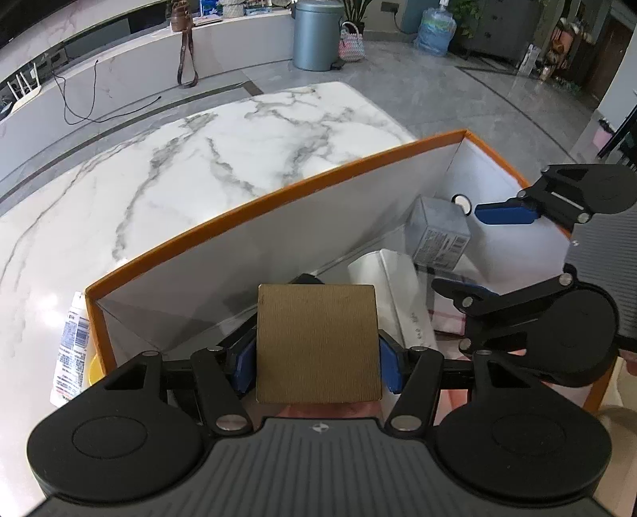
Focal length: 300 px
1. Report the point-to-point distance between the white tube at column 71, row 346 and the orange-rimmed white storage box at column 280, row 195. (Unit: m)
0.211 m.
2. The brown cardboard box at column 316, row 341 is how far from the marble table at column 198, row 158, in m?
0.297 m.
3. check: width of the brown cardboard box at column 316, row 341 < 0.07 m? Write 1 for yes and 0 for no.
1
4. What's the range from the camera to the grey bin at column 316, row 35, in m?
1.152 m.
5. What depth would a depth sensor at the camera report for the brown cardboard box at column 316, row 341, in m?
0.128 m.
